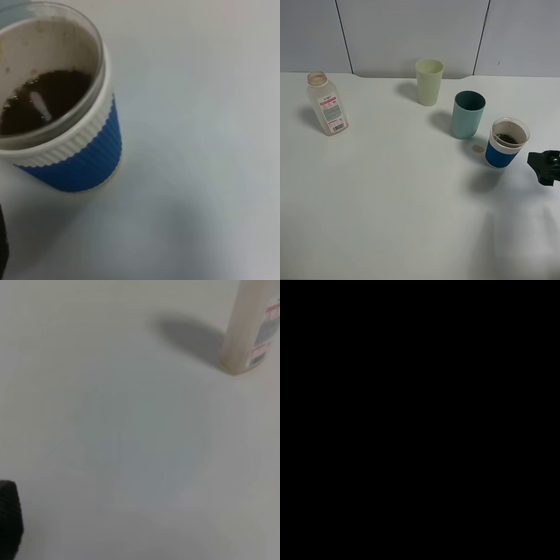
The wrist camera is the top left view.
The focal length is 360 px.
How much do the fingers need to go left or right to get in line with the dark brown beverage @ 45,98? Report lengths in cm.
left 6.1
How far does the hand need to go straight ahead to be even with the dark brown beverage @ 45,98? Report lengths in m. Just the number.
0.102
